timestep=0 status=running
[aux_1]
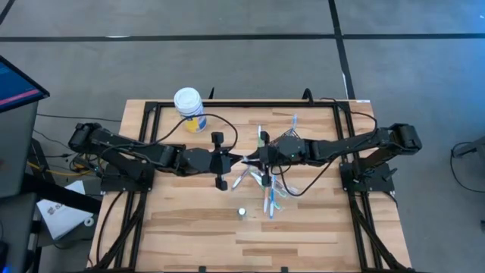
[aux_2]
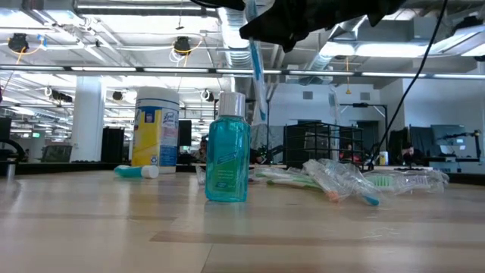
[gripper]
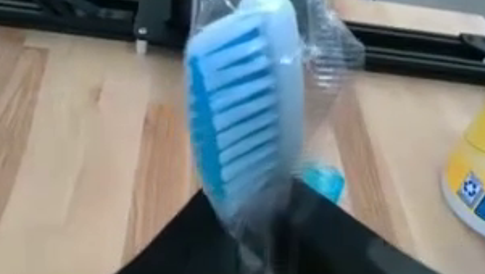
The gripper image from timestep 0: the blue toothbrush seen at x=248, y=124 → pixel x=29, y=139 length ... 38.0 cm
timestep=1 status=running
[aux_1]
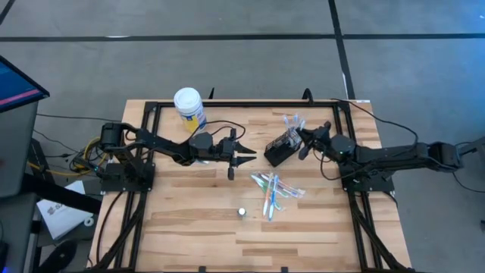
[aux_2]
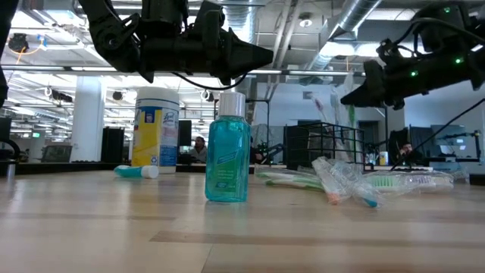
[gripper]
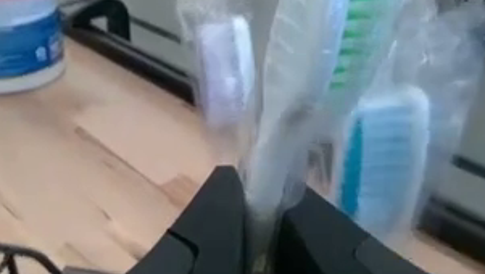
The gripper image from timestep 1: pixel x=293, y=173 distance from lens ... 8.9 cm
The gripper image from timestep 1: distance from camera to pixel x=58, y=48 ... 50.8 cm
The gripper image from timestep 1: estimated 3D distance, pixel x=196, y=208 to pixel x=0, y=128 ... 40.6 cm
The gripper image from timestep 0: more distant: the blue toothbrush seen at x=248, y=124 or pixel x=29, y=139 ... pixel x=29, y=139
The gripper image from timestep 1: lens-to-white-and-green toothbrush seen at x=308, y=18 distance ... 7.8 cm
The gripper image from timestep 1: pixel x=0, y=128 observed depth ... 43.8 cm
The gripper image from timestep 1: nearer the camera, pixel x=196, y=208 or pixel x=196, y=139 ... pixel x=196, y=208
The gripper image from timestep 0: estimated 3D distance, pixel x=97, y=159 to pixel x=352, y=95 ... 27.1 cm
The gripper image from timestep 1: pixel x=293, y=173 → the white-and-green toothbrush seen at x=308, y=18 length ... 2.6 cm
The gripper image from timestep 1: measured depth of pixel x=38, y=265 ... 31.2 cm
